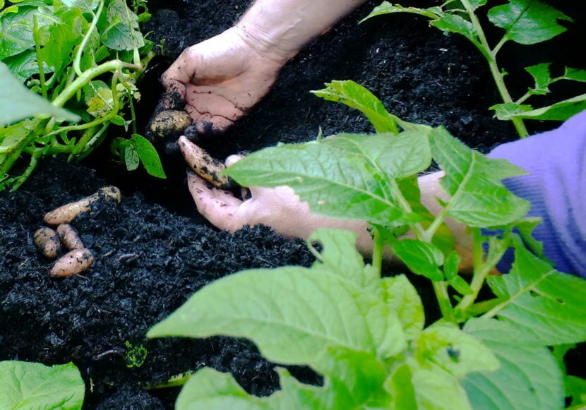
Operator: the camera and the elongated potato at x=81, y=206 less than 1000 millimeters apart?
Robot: yes
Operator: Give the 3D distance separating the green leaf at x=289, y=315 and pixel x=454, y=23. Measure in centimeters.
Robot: 43.5 centimeters
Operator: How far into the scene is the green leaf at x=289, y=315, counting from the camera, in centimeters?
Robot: 40.8 centimeters
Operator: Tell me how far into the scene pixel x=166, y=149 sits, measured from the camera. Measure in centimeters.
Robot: 88.4 centimeters
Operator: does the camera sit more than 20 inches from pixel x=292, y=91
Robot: yes
